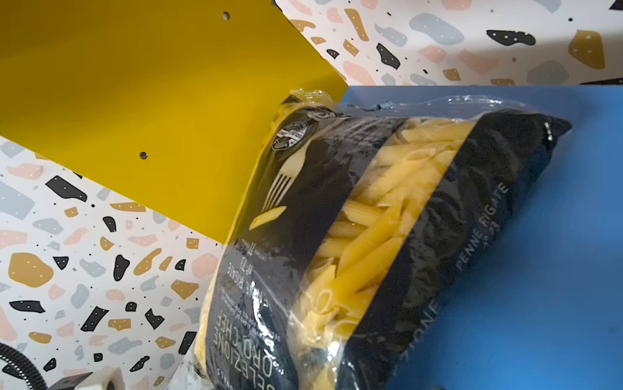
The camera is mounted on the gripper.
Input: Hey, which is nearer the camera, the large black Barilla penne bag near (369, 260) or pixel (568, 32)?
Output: the large black Barilla penne bag near (369, 260)
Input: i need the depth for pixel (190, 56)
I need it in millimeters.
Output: 278 mm
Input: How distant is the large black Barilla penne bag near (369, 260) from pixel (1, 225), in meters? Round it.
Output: 0.68 m
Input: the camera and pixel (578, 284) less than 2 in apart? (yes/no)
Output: no
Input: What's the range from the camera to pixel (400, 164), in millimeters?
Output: 150 mm
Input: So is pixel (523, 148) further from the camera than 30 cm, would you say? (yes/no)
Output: no
